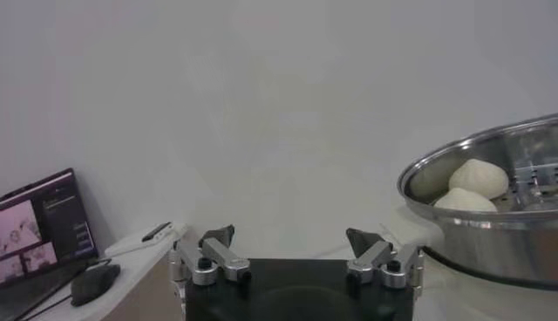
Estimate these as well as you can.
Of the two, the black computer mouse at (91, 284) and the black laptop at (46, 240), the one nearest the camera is the black computer mouse.
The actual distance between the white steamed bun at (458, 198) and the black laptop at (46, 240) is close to 975 millimeters.
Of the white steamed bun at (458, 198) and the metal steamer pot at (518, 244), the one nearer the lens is the metal steamer pot.
